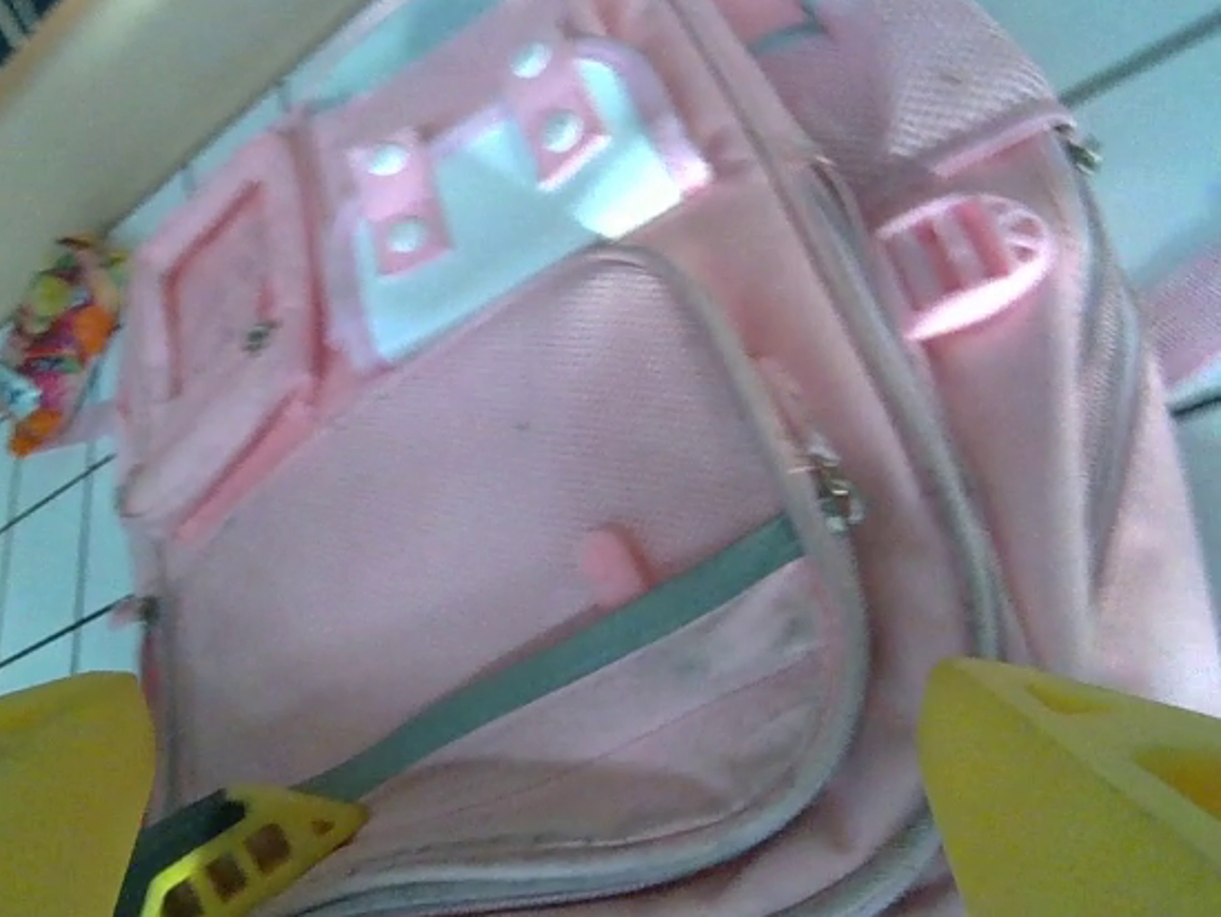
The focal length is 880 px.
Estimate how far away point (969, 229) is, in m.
0.214
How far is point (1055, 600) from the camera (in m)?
0.179
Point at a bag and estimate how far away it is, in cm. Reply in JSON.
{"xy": [651, 374], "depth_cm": 21.0}
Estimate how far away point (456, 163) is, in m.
0.290
